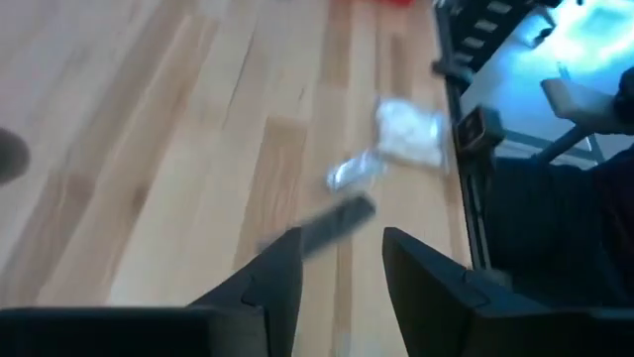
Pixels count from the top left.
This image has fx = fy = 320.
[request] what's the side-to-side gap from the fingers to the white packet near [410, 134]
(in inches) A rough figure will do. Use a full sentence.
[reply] With respect to the gripper tips, the lateral displacement of the white packet near [410, 134] is 4 in right.
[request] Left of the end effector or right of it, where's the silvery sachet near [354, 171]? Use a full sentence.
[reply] Aligning the TCP with the silvery sachet near [354, 171] requires a shift to the right.
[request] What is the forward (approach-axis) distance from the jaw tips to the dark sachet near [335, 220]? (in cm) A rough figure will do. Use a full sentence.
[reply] Projected onto the approach axis, the distance from the fingertips to the dark sachet near [335, 220] comes to 19 cm.
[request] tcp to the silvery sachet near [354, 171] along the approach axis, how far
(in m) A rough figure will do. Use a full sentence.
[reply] The forward distance from the fingertips along the approach axis to the silvery sachet near [354, 171] is 0.24 m.
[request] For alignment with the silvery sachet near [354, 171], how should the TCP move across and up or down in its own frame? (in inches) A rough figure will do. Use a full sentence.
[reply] In the gripper frame, pointing the fingers straight at the silvery sachet near [354, 171] calls for a shift of 1 in right and 2 in down.
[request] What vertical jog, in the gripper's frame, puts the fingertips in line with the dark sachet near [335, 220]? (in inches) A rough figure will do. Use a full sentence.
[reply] The up/down offset of the dark sachet near [335, 220] from the tool axis, in the tool frame, is 4 in down.
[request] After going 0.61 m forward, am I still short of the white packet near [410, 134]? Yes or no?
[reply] no
